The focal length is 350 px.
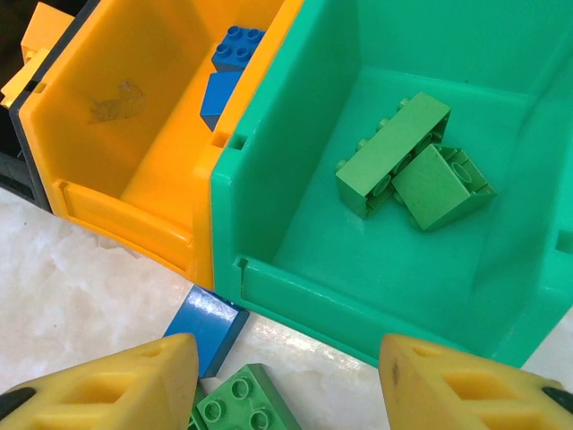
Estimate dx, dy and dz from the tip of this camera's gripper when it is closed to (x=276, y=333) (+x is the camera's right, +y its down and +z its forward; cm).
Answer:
(-0.6, 2.6, 9.4)

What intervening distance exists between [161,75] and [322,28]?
0.423 ft

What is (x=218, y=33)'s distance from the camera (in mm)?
260

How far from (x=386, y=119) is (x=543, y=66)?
0.080m

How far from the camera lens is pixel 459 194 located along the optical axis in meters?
0.158

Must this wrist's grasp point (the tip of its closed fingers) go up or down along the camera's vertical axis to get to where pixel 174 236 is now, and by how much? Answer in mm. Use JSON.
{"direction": "up", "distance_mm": 27}

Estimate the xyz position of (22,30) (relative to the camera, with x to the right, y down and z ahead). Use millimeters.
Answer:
(-199, -142, 263)

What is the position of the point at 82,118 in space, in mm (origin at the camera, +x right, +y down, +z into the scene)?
(-116, -57, 199)

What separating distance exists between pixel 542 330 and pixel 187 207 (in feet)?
0.622

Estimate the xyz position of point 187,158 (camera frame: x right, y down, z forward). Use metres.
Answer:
(-0.067, -0.041, 0.238)

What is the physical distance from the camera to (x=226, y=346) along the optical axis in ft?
0.604

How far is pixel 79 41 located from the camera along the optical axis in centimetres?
18.8

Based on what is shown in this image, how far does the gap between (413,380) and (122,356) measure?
62 millimetres

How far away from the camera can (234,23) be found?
0.801ft

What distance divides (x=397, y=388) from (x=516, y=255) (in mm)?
73

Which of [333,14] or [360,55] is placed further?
[360,55]

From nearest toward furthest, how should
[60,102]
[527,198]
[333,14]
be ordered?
[527,198] → [333,14] → [60,102]

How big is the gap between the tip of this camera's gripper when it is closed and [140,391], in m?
0.041

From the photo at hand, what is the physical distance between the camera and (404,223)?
18.8 cm

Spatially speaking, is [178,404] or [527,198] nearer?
[178,404]

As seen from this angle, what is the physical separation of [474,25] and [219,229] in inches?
6.19

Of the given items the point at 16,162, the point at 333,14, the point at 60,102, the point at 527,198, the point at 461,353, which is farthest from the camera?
the point at 16,162

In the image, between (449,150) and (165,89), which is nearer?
(449,150)

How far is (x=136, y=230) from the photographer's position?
18.4 cm

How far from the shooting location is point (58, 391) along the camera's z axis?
0.206 feet

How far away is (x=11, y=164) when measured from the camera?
0.220m

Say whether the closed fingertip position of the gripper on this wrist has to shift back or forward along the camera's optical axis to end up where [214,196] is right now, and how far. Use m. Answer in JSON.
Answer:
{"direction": "forward", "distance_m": 0.044}
